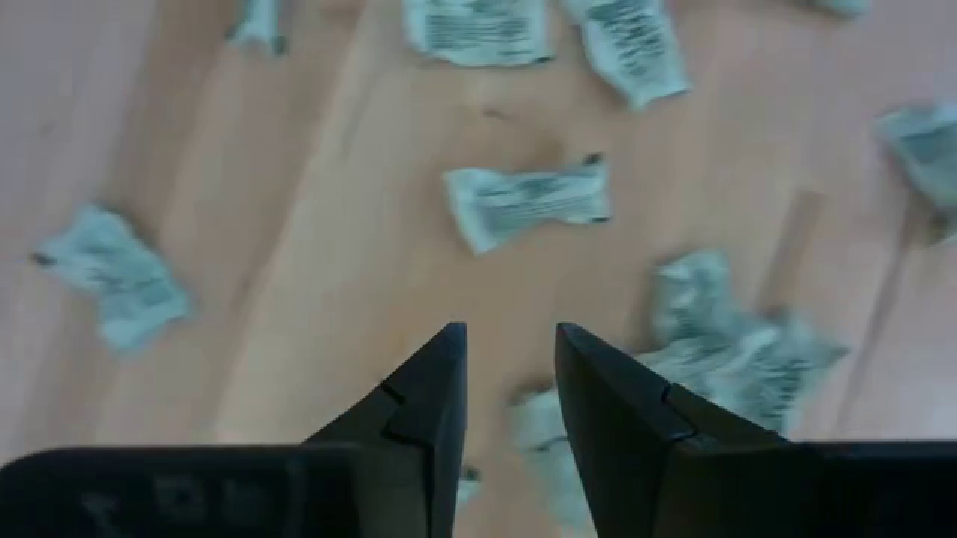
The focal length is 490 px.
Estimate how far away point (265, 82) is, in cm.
18.0
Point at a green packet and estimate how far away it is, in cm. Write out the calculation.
Pixel: (97, 259)
Opposite edges: (70, 228), (159, 329)
Span in pixels = √((159 - 70)² + (329 - 228)²) = 135 px
Actual span ≈ 4.9 cm
Distance = focal length · actual span / span in pixels = 490 · 4.9 / 135 = 17.8 cm
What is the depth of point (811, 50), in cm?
18.0
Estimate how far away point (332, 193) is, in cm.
18.0
